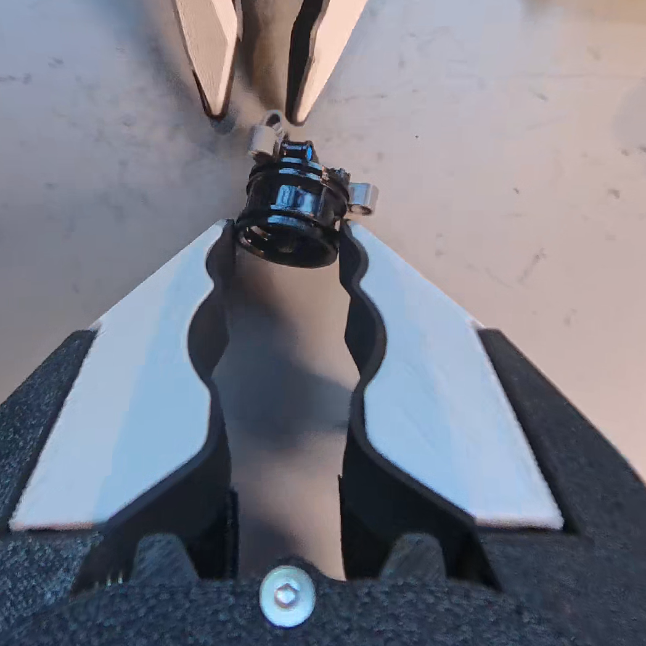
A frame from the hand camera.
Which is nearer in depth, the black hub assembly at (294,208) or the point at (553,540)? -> the point at (553,540)
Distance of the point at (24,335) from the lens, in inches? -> approximately 5.2 in
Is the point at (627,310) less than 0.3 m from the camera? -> yes
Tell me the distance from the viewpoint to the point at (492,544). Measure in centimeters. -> approximately 6.5 cm
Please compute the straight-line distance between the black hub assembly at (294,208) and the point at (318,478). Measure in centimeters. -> approximately 7.8 cm
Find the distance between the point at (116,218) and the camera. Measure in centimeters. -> approximately 14.4 cm
